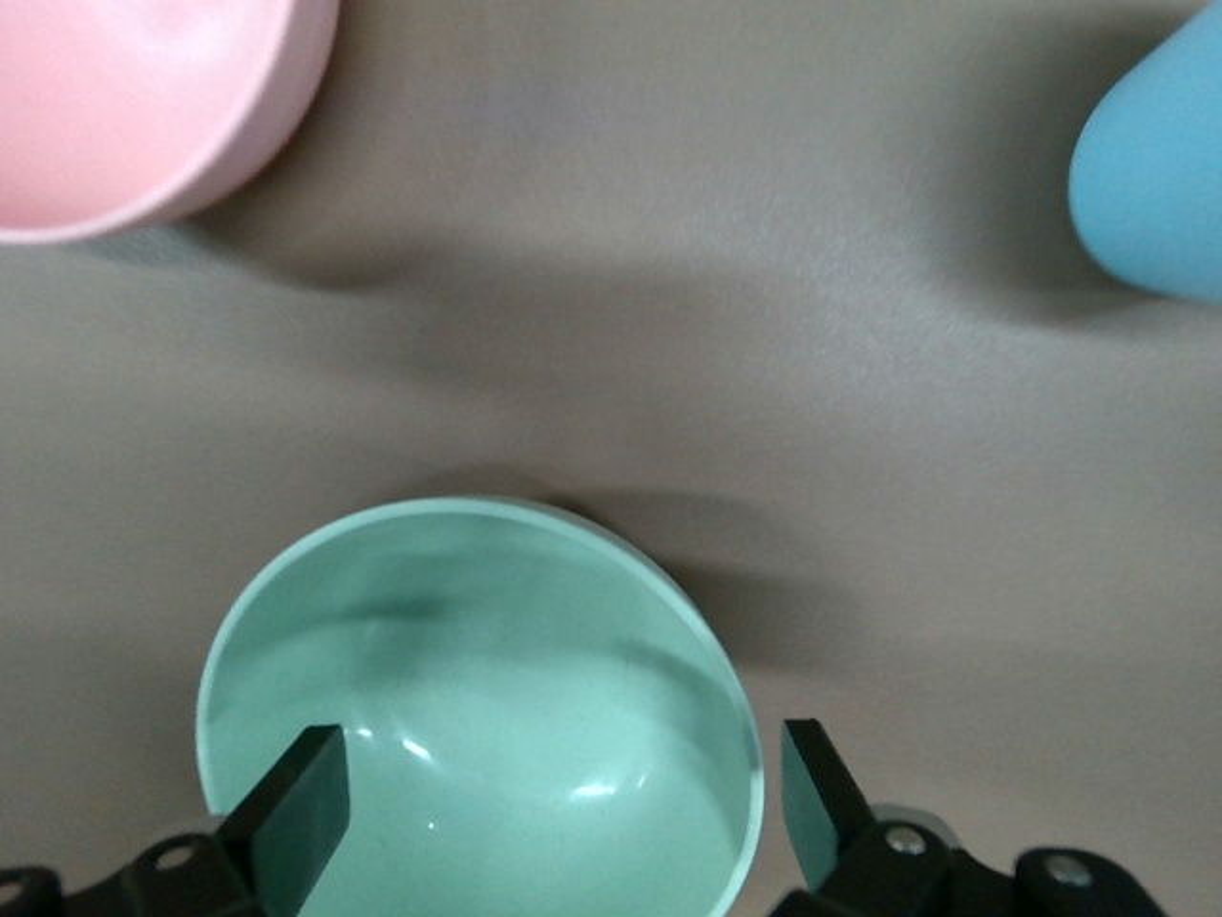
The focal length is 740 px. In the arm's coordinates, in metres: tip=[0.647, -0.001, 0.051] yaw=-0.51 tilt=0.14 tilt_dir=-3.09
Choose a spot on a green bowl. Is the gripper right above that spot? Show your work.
Green bowl: pixel (541, 707)
Spot straight below the gripper: (596, 638)
Error right in the image ≈ -0.017 m
Error up in the image ≈ -0.023 m
Image right, in the arm's axes = (cos(yaw), sin(yaw)) = (cos(-0.51), sin(-0.51)) = (0.873, -0.488)
Image up, in the arm's axes = (-sin(yaw), cos(yaw)) = (0.488, 0.873)
Move = error right * image right + error up * image up = -0.017 * (0.873, -0.488) + (-0.023) * (0.488, 0.873) = (-0.026, -0.012) m
Goal = tip + move = (0.647, -0.001) + (-0.026, -0.012) = (0.621, -0.013) m
Distance to move = sqrt((-0.026)^2 + (-0.012)^2) = 0.029 m
Lined up (within 0.02 m)? 0.029 >= 0.02, so no
